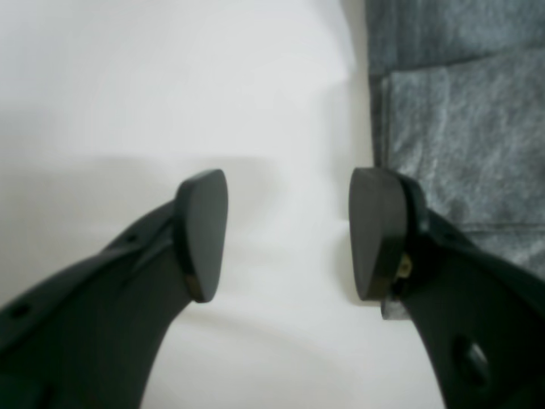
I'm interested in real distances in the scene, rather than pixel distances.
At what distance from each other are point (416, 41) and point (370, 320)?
138mm

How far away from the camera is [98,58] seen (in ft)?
0.65

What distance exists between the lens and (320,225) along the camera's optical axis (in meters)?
0.17

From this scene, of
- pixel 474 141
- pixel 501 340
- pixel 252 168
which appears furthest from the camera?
pixel 252 168

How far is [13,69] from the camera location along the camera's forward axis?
0.738 ft

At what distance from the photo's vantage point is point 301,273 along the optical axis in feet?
0.58

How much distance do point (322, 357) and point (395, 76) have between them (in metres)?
0.16

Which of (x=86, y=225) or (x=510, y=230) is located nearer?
(x=510, y=230)

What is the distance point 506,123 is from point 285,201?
0.355 ft

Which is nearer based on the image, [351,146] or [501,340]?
[501,340]

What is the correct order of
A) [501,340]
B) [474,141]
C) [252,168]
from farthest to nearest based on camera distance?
1. [252,168]
2. [474,141]
3. [501,340]

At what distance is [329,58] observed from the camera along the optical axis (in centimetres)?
14.7

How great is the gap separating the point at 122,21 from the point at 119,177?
93 millimetres

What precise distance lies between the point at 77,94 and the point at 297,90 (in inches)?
5.87

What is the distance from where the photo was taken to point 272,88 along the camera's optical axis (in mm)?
161

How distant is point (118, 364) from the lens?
0.07 m

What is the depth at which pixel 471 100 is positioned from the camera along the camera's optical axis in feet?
0.40

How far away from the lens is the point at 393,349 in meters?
0.17

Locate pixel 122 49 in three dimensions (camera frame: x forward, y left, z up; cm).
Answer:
(19.1, 8.8, 9.2)

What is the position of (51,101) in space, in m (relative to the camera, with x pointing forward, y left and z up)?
(0.218, 0.147, 0.069)

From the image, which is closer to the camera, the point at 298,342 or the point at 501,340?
the point at 501,340

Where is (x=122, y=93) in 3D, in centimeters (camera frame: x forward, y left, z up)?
(19.8, 9.2, 6.8)

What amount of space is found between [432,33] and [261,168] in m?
0.10
